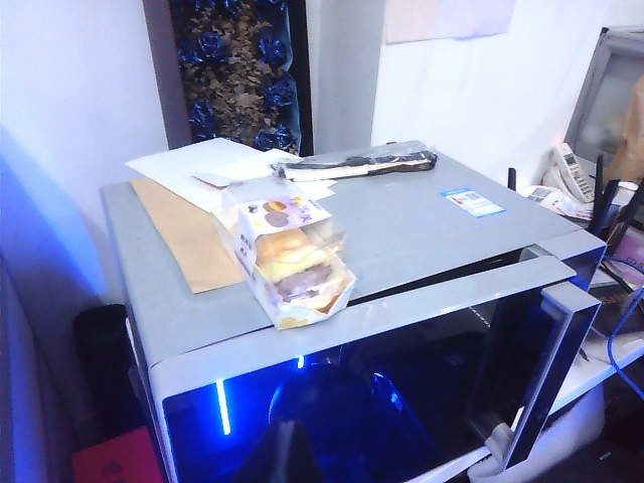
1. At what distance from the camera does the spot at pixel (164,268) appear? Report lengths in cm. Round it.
39 centimeters
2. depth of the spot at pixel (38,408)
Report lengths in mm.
693 millimeters
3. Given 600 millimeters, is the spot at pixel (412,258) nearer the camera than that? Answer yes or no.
yes
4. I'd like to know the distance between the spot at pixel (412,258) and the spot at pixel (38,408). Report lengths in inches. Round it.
25 inches
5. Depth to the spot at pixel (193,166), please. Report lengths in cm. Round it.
55 centimeters
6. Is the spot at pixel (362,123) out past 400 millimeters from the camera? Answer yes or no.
yes
